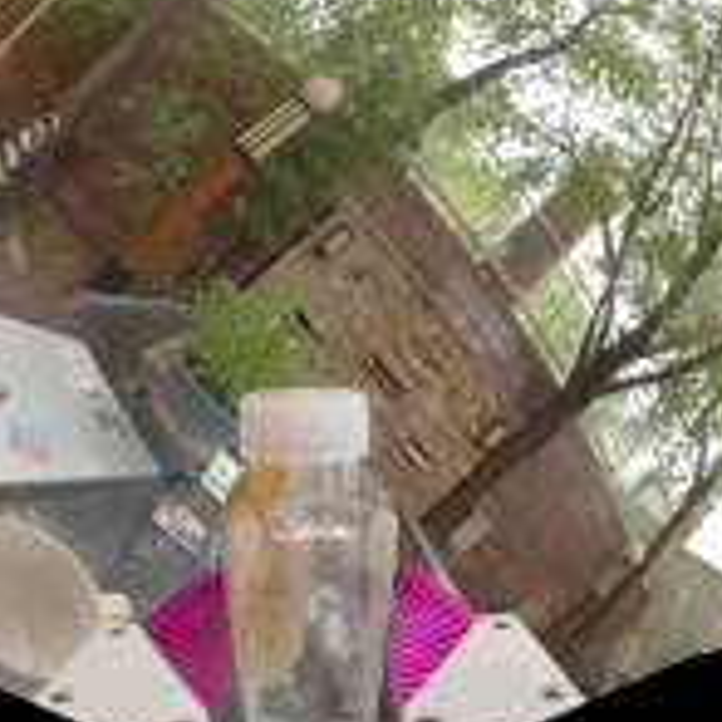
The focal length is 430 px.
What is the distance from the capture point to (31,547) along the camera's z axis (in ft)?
0.536

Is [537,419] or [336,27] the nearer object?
[336,27]

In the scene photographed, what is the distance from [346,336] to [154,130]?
2.055 metres

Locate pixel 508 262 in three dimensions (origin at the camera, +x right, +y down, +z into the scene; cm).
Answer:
(136.4, -90.8, 371.6)

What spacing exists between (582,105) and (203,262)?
376.6cm

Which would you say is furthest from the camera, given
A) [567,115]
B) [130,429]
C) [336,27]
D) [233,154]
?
[567,115]

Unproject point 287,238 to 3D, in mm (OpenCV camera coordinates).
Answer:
(-482, -837, 2798)

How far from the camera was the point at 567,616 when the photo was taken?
11.569ft

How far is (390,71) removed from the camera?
2.616m

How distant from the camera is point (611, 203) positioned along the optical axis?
3.461m

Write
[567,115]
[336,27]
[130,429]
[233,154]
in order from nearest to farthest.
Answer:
[130,429] < [233,154] < [336,27] < [567,115]

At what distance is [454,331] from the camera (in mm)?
3533

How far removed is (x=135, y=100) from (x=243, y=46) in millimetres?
936

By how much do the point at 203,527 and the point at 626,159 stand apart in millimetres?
4621

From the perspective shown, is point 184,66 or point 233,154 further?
point 184,66

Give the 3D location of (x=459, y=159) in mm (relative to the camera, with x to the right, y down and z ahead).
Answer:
(896, -1766, 3408)

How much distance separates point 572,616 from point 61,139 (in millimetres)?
6419

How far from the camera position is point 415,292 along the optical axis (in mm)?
3407

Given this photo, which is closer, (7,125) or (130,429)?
(130,429)

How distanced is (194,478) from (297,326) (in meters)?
2.737

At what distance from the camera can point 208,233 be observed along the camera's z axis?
9.723ft

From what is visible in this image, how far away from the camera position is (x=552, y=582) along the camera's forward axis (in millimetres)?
4555

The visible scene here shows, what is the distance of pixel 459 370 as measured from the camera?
3591 millimetres
